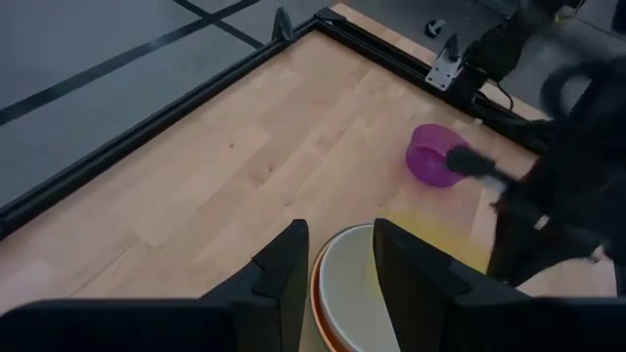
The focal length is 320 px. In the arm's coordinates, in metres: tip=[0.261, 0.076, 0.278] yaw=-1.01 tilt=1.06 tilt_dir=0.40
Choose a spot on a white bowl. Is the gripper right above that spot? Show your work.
White bowl: at (350, 294)
Going straight down, the gripper lands: below the picture
Gap right in the picture ≈ 0.084 m
Gap up in the picture ≈ 0.059 m
Picture right, in the arm's axes = (cos(yaw), sin(yaw)) = (cos(-1.01), sin(-1.01)) = (0.532, -0.847)
Picture up, in the arm's axes = (-sin(yaw), cos(yaw)) = (0.847, 0.532)
Move = gap right · picture right + gap up · picture up = 0.084 · (0.532, -0.847) + 0.059 · (0.847, 0.532) = (0.095, -0.040) m
Goal = tip + move = (0.261, 0.076) + (0.095, -0.040) = (0.356, 0.036) m
Distance to move = √(0.095² + (-0.040)²) = 0.103 m
Lined up (within 0.02 m)? 0.103 ≥ 0.02, so no
